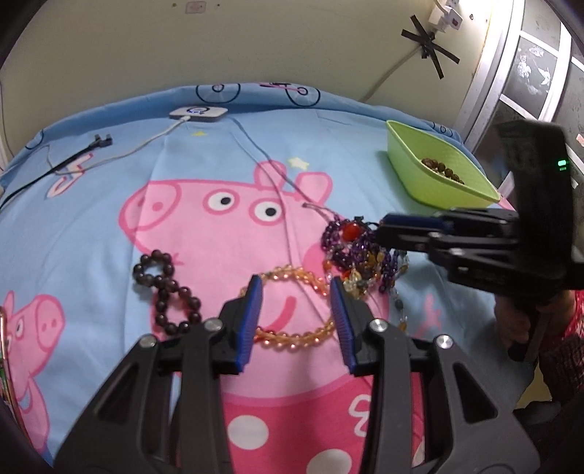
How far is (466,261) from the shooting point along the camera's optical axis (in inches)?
3.89

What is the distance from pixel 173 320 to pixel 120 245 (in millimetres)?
83

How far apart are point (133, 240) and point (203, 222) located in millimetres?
65

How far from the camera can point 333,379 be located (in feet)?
0.38

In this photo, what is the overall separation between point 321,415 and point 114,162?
1.106 feet

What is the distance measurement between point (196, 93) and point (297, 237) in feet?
1.08

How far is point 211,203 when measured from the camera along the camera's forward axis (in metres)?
0.19

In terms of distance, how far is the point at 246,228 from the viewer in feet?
0.59

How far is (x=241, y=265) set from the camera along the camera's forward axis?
6.23 inches

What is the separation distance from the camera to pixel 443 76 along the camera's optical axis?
401mm

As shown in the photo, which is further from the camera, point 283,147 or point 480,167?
point 480,167

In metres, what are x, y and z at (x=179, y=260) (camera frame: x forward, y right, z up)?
(0.151, -0.086, -0.022)

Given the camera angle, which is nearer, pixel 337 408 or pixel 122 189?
pixel 337 408

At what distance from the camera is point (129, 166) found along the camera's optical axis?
0.689 feet

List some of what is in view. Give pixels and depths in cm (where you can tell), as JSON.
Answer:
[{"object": "dark brown bead bracelet", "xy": [166, 292]}, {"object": "black cable", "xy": [92, 147]}, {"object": "amber bead bracelet", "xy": [292, 303]}, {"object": "blue bedsheet", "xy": [219, 160], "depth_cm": 24.0}]

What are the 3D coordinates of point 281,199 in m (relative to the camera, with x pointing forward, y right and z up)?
(0.211, -0.013, 0.030)

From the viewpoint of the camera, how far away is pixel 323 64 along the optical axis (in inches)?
13.93

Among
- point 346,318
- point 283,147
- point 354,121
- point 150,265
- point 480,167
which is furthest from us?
point 480,167
